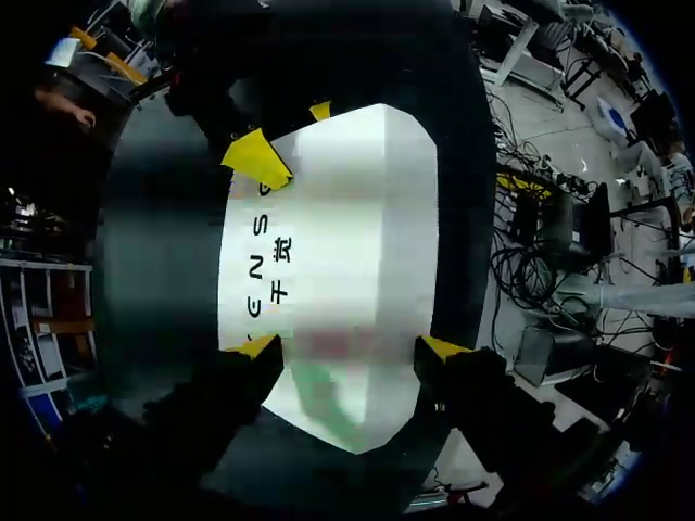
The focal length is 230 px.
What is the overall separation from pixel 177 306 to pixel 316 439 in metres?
0.221

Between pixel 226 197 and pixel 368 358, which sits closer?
pixel 368 358

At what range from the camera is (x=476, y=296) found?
185mm

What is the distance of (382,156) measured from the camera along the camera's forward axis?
99mm

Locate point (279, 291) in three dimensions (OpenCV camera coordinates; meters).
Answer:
(-0.041, 0.021, 0.128)

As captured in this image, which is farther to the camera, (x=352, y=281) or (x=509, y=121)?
(x=509, y=121)

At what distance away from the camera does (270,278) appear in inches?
5.23

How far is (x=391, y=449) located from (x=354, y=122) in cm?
29.5

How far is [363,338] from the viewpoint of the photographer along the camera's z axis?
0.313ft

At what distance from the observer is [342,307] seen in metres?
0.102

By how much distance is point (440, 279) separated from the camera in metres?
0.189

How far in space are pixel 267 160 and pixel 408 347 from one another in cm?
12.9

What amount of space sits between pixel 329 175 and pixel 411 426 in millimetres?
236

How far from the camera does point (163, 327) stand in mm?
217

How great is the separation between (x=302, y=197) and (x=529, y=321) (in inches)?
42.12

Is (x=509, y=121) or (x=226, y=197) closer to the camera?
(x=226, y=197)

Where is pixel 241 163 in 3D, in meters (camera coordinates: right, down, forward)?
(-0.062, -0.053, 0.114)

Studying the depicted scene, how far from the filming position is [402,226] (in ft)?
0.347

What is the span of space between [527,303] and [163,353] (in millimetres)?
1137

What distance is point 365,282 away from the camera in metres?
0.097

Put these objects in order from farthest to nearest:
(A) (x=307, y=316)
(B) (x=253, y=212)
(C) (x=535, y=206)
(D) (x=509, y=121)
(D) (x=509, y=121) > (C) (x=535, y=206) > (B) (x=253, y=212) > (A) (x=307, y=316)

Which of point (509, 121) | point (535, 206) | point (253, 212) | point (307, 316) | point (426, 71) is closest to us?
point (307, 316)

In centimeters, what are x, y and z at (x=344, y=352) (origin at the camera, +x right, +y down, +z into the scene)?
(-0.2, 4.5, 9.9)
